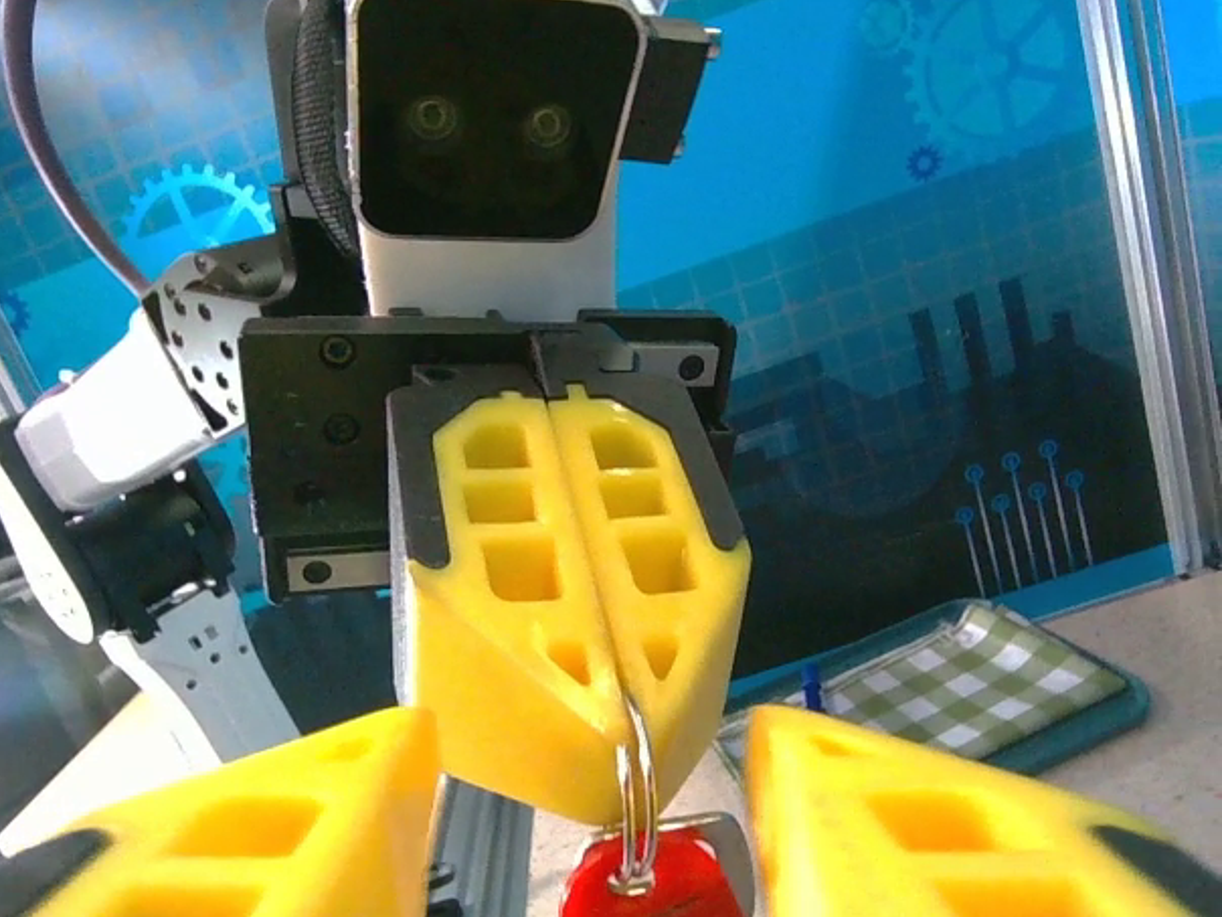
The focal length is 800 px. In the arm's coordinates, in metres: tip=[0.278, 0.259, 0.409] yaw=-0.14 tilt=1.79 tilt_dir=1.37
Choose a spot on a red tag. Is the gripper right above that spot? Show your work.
Red tag: pixel (636, 893)
Going straight down, the gripper lands at: (589, 745)
Gap right in the image ≈ 0.001 m
Gap up in the image ≈ -0.006 m
Image right, in the arm's axes = (cos(yaw), sin(yaw)) = (cos(-0.14), sin(-0.14)) = (0.990, -0.140)
Image up, in the arm's axes = (-sin(yaw), cos(yaw)) = (0.140, 0.990)
Move = gap right × image right + gap up × image up = 0.001 × (0.990, -0.140) + (-0.006) × (0.140, 0.990) = (0.000, -0.006) m
New position = tip + move = (0.278, 0.259) + (0.000, -0.006) = (0.278, 0.253) m
Distance to move = √(0.000² + (-0.006)²) = 0.006 m
Lined up (within 0.02 m)? 0.006 < 0.02, so yes
